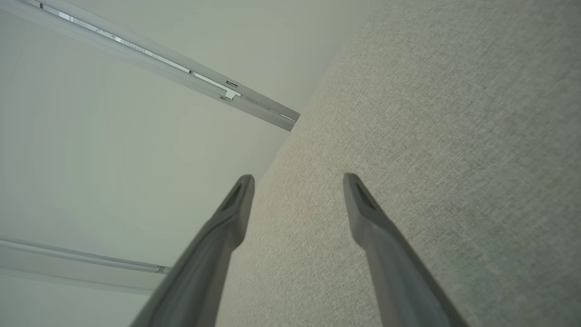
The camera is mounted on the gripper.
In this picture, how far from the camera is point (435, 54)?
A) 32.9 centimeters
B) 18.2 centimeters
B
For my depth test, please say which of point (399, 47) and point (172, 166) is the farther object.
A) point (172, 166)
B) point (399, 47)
A
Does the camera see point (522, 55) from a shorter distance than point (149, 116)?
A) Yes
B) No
A
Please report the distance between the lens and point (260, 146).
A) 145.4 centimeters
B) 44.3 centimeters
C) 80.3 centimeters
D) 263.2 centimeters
C
